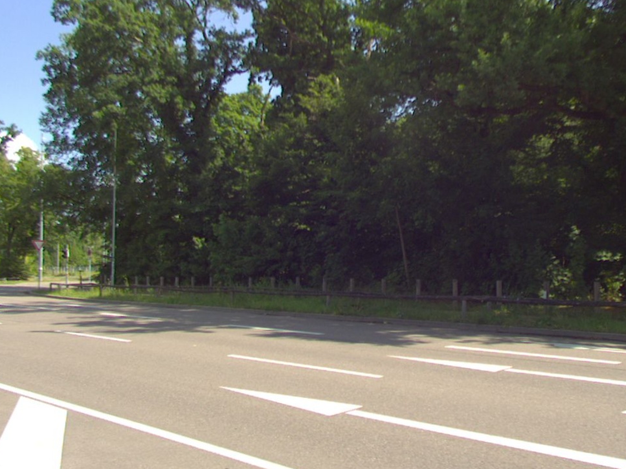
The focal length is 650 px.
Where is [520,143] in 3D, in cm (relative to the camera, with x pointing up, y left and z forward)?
(322, -761, 2331)

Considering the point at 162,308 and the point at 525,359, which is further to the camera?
the point at 162,308

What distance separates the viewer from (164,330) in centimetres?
1482

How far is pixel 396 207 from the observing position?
24360 millimetres

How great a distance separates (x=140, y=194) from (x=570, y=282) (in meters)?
28.6

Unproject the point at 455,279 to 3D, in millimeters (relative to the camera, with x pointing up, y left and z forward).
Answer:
(-1617, -5224, 23395)

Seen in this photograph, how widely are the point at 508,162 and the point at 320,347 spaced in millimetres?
15430

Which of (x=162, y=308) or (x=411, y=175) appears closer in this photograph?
(x=411, y=175)

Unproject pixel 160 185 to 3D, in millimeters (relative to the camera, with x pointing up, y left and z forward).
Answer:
(2926, 9461, 41005)

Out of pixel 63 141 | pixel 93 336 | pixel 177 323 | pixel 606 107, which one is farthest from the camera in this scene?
pixel 63 141

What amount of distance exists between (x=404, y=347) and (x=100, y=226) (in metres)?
39.1

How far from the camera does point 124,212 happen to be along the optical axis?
42.0 metres

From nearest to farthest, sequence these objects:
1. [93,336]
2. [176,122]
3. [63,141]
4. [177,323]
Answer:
[93,336] → [177,323] → [176,122] → [63,141]

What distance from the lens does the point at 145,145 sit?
43.0 meters

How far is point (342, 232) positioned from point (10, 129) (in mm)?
33382

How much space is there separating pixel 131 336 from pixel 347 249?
14.9 meters

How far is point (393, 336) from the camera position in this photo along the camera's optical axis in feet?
44.5

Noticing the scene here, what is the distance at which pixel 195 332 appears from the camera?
46.6ft

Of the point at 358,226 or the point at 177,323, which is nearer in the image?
the point at 177,323

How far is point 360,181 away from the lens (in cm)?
2543

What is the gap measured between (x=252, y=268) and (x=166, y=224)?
31.4 ft

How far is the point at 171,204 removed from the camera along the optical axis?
3699 centimetres

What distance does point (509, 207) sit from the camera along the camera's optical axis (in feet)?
77.8
